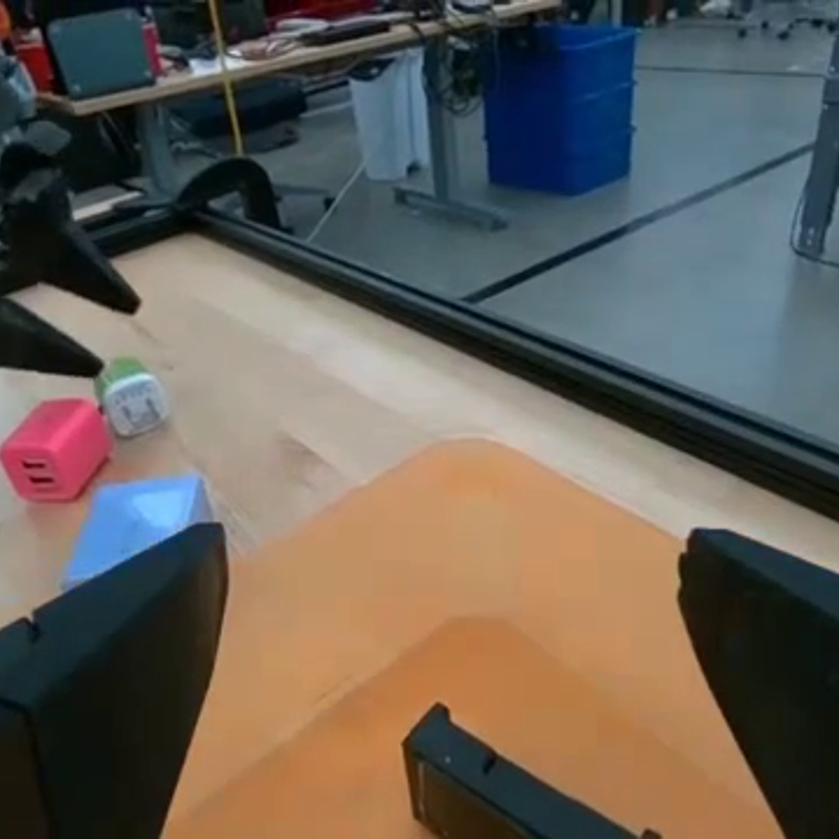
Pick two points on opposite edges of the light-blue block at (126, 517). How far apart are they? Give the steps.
Real size ≈ 5.2 cm
Endpoints: (77, 541), (203, 481)
Size in the image = √((203 − 77)² + (541 − 481)²) = 140 px
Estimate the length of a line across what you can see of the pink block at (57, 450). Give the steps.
Real size ≈ 5.2 cm
Endpoints: (16, 492), (97, 411)
Size in the image = √((97 − 16)² + (492 − 411)²) = 115 px
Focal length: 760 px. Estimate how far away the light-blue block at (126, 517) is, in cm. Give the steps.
Depth = focal length × real size / size in the image = 760 × 5.2 / 140 = 28.2 cm
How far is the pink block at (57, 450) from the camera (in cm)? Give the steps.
Depth = focal length × real size / size in the image = 760 × 5.2 / 115 = 34.4 cm
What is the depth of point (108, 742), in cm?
7.1
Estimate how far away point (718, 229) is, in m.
2.69
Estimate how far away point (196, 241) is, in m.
0.64
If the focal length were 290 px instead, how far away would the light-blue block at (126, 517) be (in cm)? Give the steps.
Depth = focal length × real size / size in the image = 290 × 5.2 / 140 = 10.8 cm
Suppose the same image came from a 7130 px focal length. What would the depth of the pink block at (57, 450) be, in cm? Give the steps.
Depth = focal length × real size / size in the image = 7130 × 5.2 / 115 = 322.4 cm
